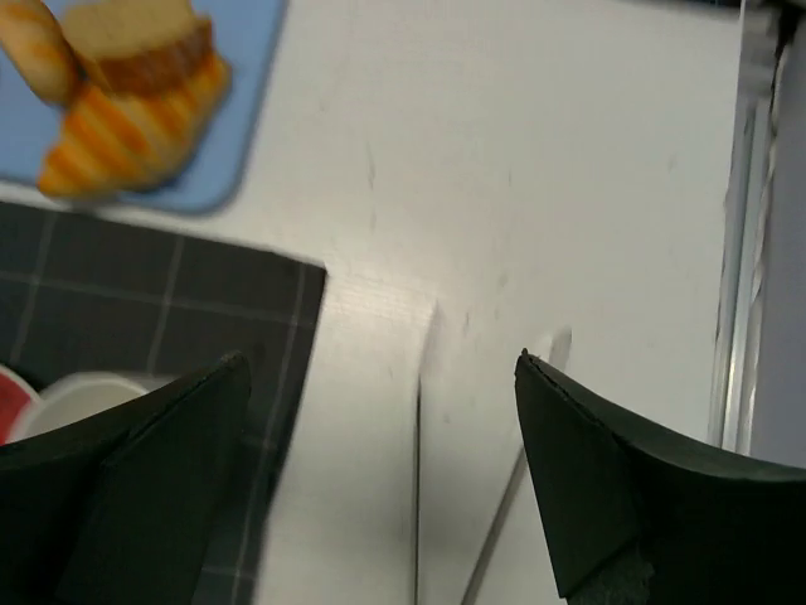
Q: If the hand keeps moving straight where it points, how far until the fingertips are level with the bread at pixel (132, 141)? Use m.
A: Close to 0.205 m.
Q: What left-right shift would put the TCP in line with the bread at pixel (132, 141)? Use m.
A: For the bread at pixel (132, 141): 0.172 m to the left.
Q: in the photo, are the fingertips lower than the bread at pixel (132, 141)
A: Yes.
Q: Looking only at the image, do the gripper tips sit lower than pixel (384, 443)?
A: No.
